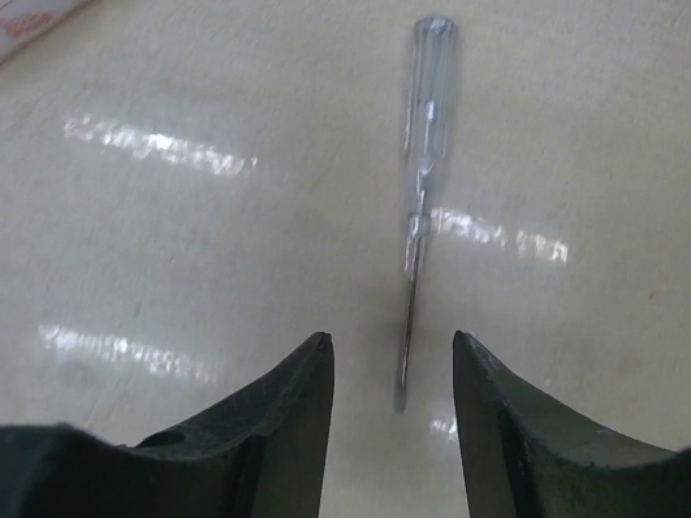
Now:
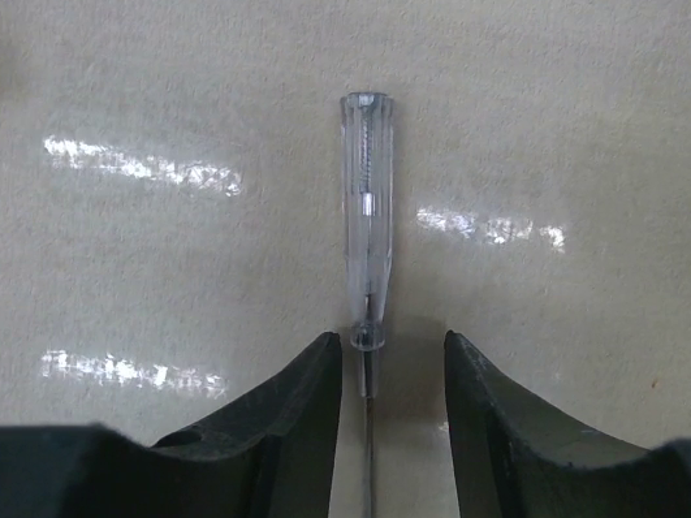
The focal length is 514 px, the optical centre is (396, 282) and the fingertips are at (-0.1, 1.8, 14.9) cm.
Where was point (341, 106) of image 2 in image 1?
[416, 28]
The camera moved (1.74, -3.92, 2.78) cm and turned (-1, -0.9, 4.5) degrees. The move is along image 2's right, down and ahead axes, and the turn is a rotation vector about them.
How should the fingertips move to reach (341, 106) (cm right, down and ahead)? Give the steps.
Same point in image 1: (416, 28)
Lens distortion: small
With the camera's turn undone = (416, 28) rotated by (1, 0.9, -4.5) degrees = (404, 16)
Shift in y = 16 - 106 = -90 px
Pixels from centre = 16 - 282 = -266 px
Depth = (focal length * move down - pixels from centre * move ahead) / shift = (514 * (-3.92) - (-266) * 2.78) / (-90) = (-2014.88 - (-739.48)) / (-90) = -1275.4 / (-90) = 14.2 cm
Right of the camera = (x - centre x) * depth / focal length = (341 - 396) * 14.2 / 514 = -1.5 cm
Down from the camera = (y - centre y) * depth / focal length = (106 - 282) * 14.2 / 514 = -4.9 cm
From the fingertips = (right, down, depth) - fingertips = (-1.5, -4.9, 14.2) - (-0.1, 1.8, 14.9) = (-1.4, -6.7, -0.7) cm
Between the fingers? no
